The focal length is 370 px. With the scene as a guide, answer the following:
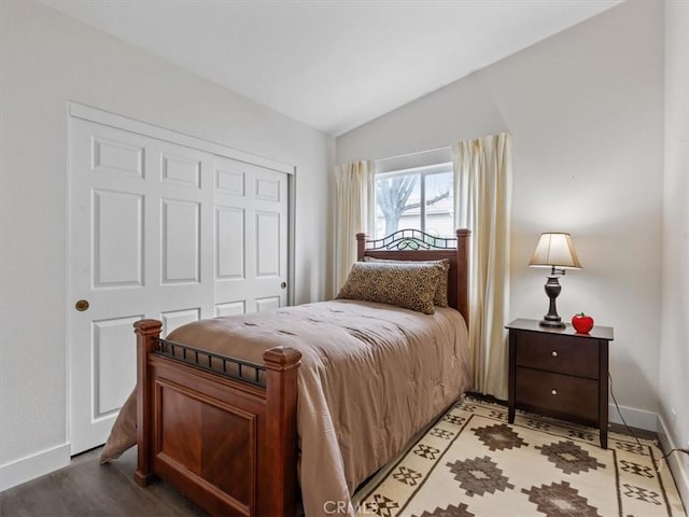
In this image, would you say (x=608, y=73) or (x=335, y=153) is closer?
(x=608, y=73)

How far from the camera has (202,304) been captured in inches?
113

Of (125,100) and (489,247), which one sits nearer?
(125,100)

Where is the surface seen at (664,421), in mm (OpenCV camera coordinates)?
(1980, 1008, 2266)

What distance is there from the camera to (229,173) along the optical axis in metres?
3.10

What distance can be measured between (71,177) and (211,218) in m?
0.96

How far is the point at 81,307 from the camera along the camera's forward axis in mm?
2182

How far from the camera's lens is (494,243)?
9.75 ft

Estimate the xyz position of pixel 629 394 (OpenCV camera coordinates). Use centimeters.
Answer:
(199, 95, 256)

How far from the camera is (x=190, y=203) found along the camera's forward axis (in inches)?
109

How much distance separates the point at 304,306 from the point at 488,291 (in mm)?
1504

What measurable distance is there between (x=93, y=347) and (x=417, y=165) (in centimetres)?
297

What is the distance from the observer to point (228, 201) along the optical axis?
10.1 ft

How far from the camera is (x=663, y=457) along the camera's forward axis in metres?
2.12

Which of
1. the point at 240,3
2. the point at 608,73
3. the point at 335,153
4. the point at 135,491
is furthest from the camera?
the point at 335,153

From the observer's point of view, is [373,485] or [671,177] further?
[671,177]

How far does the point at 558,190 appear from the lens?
2.81 m

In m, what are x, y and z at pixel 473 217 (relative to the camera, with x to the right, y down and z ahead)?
(1.10, -0.35, 3.12)

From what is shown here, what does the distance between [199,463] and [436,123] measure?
126 inches

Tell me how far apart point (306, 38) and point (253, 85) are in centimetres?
70

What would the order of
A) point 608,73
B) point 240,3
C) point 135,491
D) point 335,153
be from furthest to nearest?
point 335,153, point 608,73, point 240,3, point 135,491

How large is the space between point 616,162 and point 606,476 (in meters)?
2.02

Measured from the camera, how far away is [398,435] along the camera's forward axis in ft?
6.31
